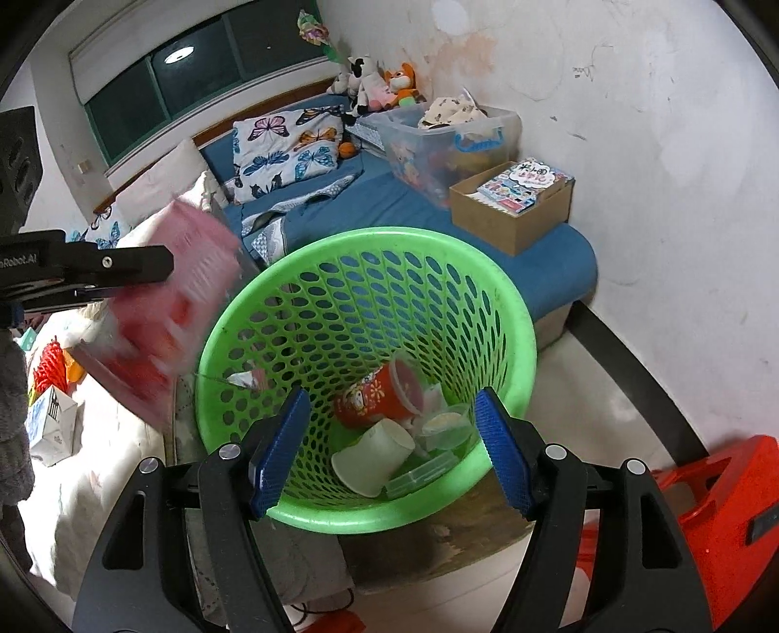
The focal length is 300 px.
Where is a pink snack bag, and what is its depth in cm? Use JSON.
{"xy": [150, 337], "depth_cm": 12.3}
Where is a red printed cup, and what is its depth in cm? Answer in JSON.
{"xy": [390, 392], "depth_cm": 34.3}
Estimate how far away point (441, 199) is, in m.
0.795
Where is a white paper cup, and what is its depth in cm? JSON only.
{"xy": [366, 464], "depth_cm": 31.6}
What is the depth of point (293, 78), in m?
1.639
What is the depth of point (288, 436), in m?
0.088
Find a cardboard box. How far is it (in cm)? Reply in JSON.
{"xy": [507, 232], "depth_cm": 60.7}
